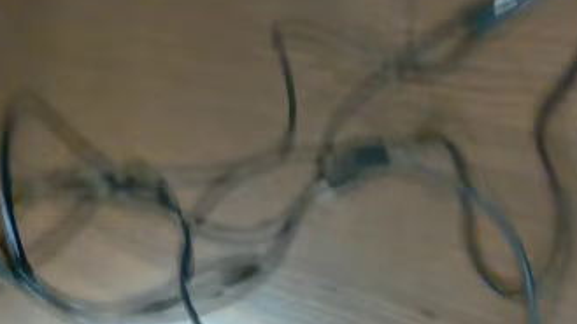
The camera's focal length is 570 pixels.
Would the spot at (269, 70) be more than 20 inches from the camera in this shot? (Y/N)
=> N
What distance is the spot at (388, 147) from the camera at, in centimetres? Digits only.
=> 38.1
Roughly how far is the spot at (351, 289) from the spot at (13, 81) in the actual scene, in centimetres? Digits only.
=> 46.5
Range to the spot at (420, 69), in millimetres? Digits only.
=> 376
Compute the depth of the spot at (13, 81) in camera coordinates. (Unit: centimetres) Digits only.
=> 63.1
